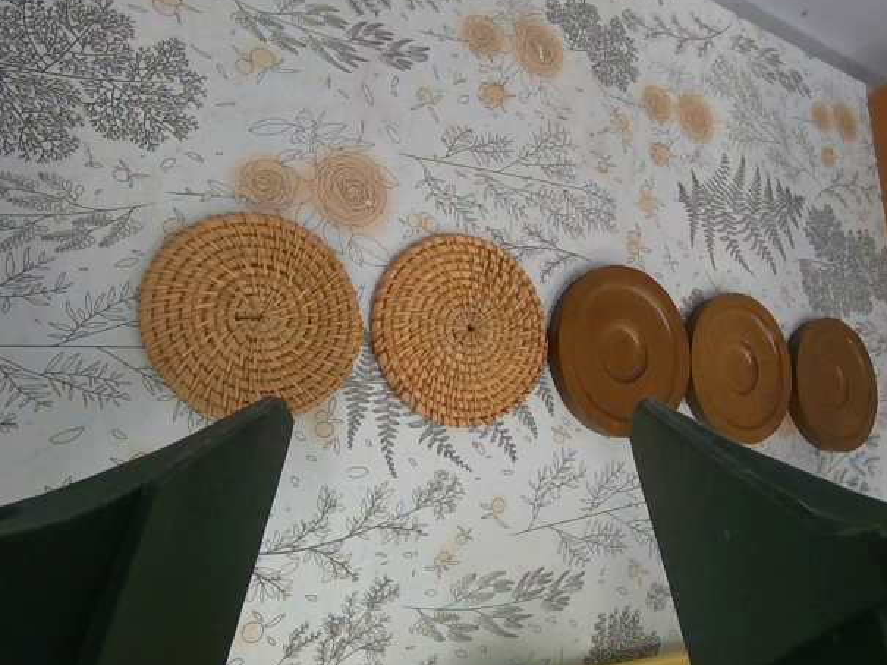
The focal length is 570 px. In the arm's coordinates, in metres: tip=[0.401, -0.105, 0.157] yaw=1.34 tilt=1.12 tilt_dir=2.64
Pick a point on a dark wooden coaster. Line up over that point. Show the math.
Dark wooden coaster: at (832, 407)
Going straight down, the gripper lands at: (318, 423)
Offset right in the image ≈ 0.404 m
Offset up in the image ≈ 0.017 m
Image right, in the arm's axes = (cos(yaw), sin(yaw)) = (cos(1.34), sin(1.34)) = (0.229, 0.973)
Image up, in the arm's axes = (-sin(yaw), cos(yaw)) = (-0.973, 0.229)
Move = offset right × image right + offset up × image up = 0.404 × (0.229, 0.973) + 0.017 × (-0.973, 0.229) = (0.076, 0.397) m
Goal = tip + move = (0.401, -0.105) + (0.076, 0.397) = (0.477, 0.292) m
Length of the move = √(0.076² + 0.397²) = 0.404 m
Already lined up (within 0.02 m)? 0.404 ≥ 0.02, so no
